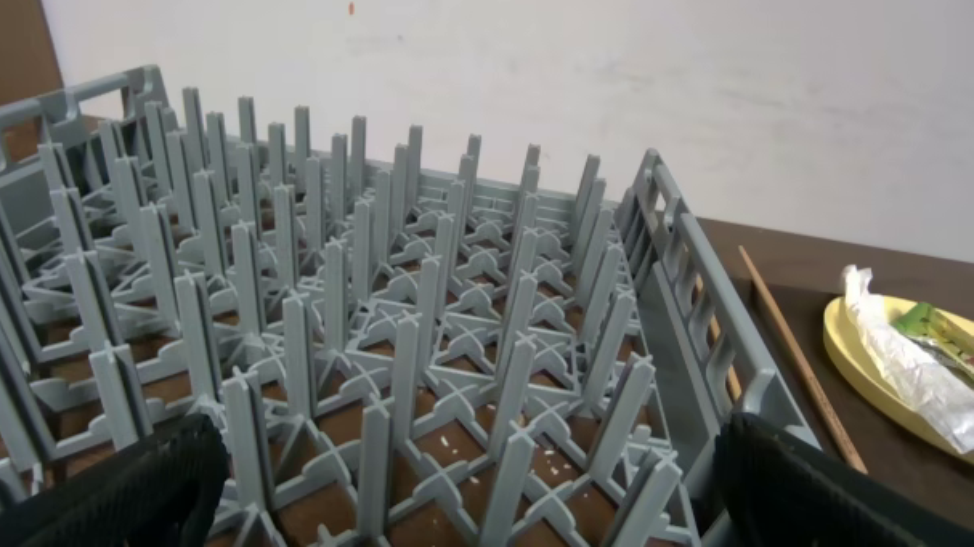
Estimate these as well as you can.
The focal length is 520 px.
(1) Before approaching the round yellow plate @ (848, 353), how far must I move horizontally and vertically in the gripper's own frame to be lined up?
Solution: 0.278 m right; 0.154 m down.
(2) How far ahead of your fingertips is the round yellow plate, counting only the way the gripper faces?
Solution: 0.235 m.
